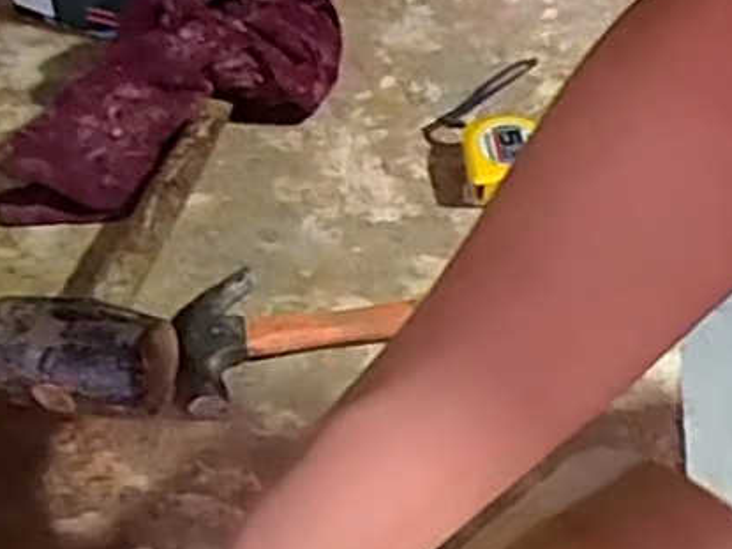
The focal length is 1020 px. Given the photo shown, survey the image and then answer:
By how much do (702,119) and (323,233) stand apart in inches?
17.68

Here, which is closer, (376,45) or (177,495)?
(177,495)

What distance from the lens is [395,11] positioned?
0.930m

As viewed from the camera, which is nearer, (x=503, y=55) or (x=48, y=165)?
(x=48, y=165)

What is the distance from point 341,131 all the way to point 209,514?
0.342 m

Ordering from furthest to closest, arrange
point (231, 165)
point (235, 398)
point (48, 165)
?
point (231, 165), point (48, 165), point (235, 398)

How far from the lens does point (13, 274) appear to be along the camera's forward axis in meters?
0.706

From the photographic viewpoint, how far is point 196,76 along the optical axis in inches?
29.77

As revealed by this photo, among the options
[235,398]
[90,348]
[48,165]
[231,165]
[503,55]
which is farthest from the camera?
[503,55]

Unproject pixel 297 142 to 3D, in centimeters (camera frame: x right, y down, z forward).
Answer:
(-5.4, -10.4, 80.8)

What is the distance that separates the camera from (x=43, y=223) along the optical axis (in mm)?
732

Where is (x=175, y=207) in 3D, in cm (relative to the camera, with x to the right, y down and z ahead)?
(-12.9, -4.6, 70.2)

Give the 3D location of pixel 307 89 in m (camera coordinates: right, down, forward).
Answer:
(-0.045, -0.142, 0.790)

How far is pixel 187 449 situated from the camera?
2.030 ft

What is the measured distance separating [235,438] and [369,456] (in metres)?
0.314

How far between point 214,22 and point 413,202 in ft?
0.638

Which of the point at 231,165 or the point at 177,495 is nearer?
the point at 177,495

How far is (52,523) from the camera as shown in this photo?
58.6 cm

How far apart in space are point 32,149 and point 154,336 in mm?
202

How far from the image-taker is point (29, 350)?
1.921ft

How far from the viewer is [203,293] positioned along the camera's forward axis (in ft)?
2.286

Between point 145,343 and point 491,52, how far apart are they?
448 mm

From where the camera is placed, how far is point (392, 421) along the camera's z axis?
1.058ft
